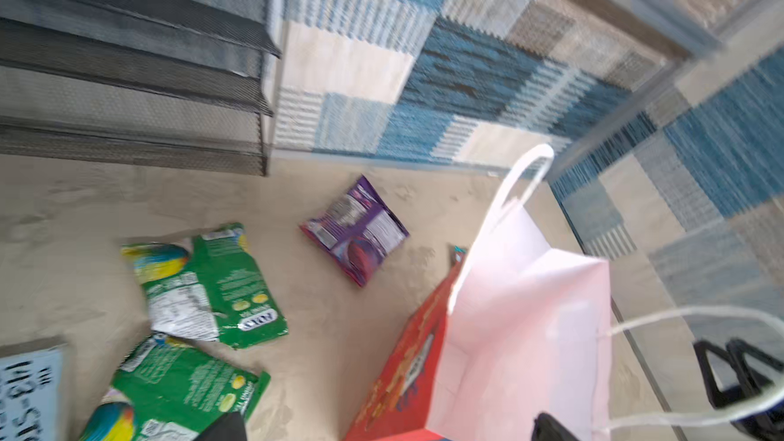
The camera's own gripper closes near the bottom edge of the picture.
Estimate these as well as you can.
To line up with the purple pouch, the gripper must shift left.
